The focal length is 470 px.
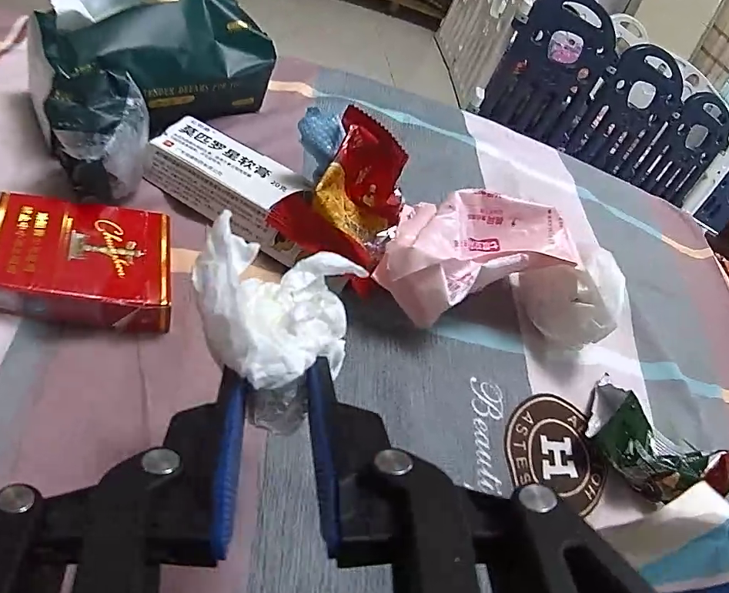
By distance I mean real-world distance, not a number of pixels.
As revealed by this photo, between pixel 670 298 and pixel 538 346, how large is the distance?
9.17 inches

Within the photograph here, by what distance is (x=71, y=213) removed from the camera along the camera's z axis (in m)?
0.186

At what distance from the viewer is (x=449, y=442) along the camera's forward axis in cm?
22.9

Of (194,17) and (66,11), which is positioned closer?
(66,11)

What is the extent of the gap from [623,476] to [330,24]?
1.874 m

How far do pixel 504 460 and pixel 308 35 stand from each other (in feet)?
5.538

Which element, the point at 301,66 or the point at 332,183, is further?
the point at 301,66

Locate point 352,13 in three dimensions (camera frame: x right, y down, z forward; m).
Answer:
(-0.004, -1.245, 1.837)

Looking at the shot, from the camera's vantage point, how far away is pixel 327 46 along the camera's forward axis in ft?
5.000

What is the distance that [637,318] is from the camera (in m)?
0.361

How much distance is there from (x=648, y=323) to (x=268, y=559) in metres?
0.358

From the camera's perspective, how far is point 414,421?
229mm

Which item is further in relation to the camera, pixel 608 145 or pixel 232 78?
pixel 608 145

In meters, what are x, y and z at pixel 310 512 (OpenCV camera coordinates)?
(-0.019, 0.091, 0.183)

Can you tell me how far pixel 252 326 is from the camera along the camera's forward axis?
111 mm

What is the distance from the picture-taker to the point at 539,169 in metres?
0.440

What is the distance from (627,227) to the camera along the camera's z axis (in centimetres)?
45.4

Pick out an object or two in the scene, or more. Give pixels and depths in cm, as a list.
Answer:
- red cigarette pack (78,261): 17.7 cm
- crumpled white tissue (269,311): 11.9 cm
